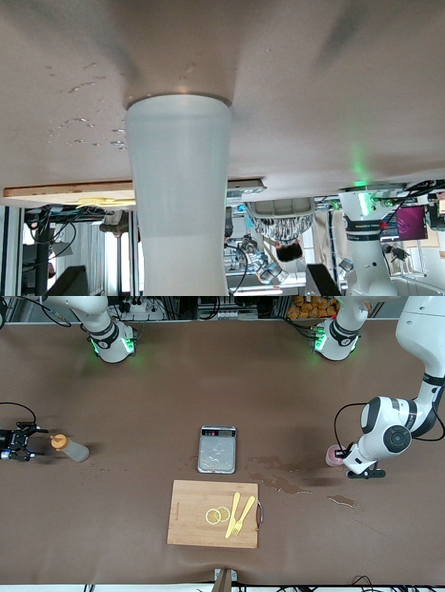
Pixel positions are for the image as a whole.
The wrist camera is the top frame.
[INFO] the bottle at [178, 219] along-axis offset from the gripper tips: 57 millimeters
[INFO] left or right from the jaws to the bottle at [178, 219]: Left
